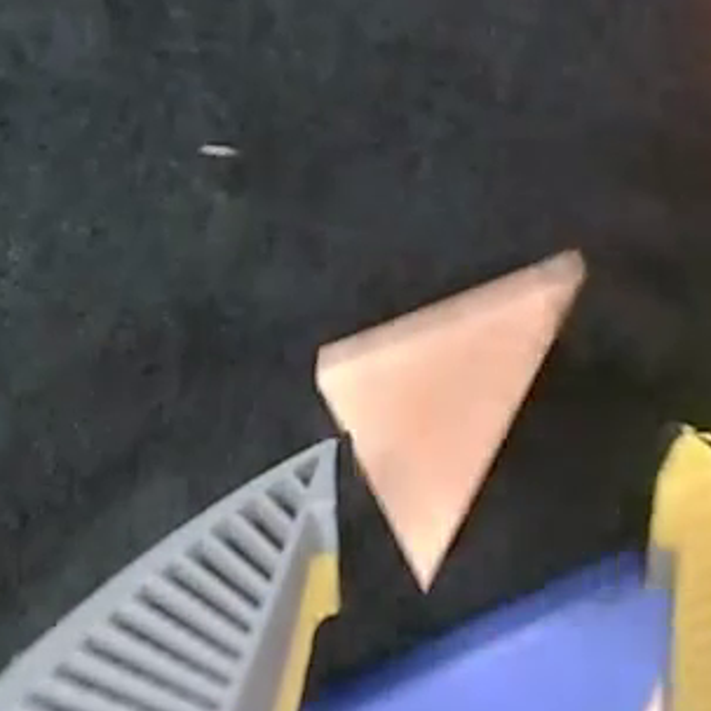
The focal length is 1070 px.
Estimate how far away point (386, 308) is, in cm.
13.6
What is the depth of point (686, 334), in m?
0.138
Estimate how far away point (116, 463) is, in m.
0.140
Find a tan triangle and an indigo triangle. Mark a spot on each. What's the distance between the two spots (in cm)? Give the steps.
Tan triangle: at (437, 393), depth ≈ 13.9 cm
Indigo triangle: at (503, 705), depth ≈ 14.3 cm
Offset in the image plane ≈ 4.3 cm
Depth offset = 14.3 - 13.9 = 0.4 cm
Distance = √(offset in the image plane² + depth offset²) = √(4.3² + 0.4²) = 4.3 cm
